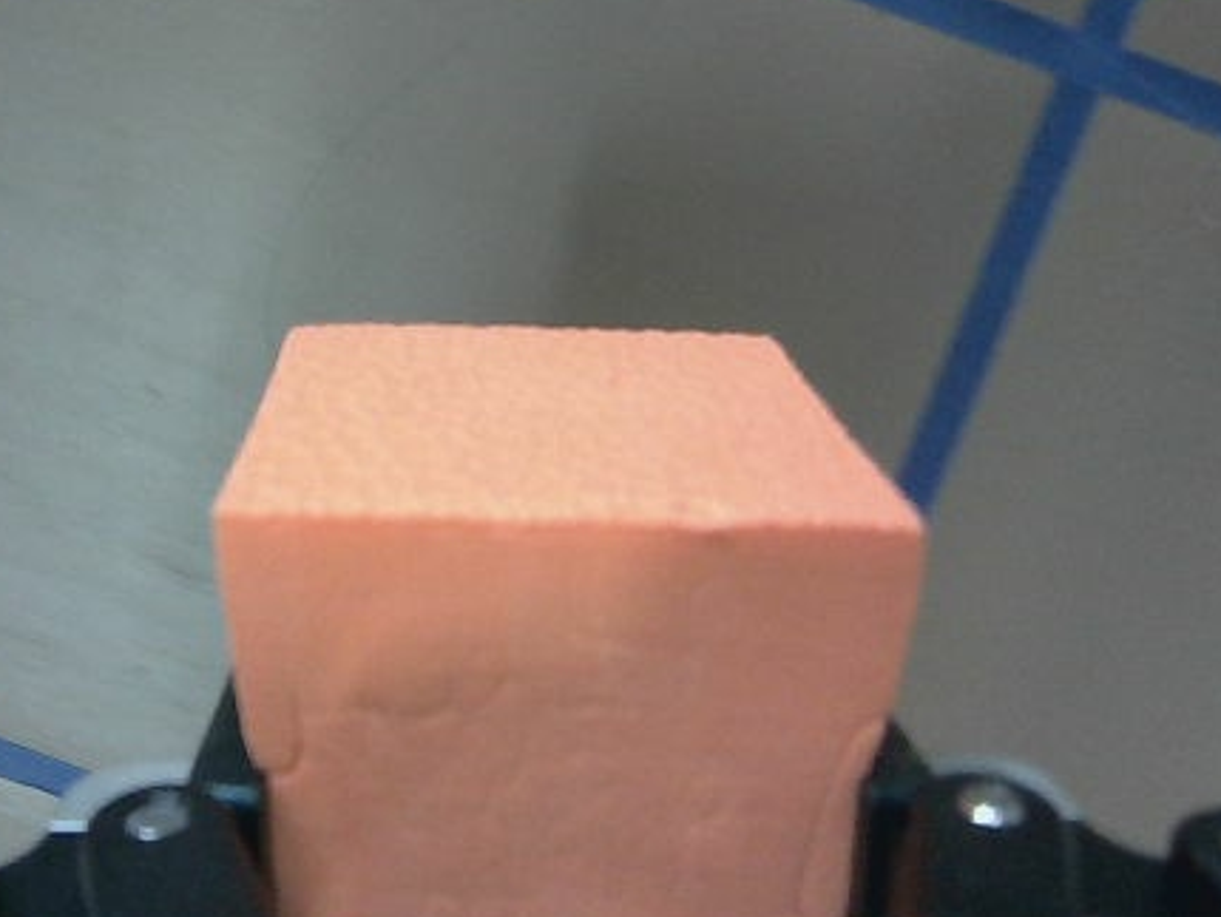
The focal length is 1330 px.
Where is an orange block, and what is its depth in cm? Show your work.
Position in the image: (572, 586)
Edges: (237, 687), (895, 687)
Size in pixels = 895 - 237 = 658 px
Real size ~ 5.5 cm
Depth = focal length * real size / size in pixels = 1330 * 5.5 / 658 = 11.1 cm
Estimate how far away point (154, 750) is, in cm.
31.6
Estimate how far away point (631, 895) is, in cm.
11.6
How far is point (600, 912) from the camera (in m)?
0.12
